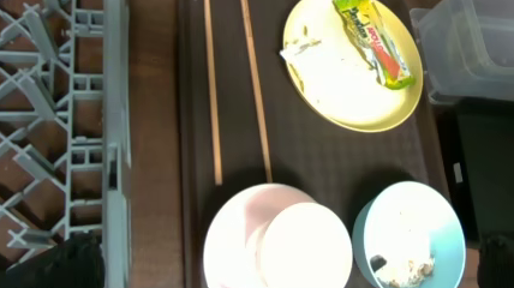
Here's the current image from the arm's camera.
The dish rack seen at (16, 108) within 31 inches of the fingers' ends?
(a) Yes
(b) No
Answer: a
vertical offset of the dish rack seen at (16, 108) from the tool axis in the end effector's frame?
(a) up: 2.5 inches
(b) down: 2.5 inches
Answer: b
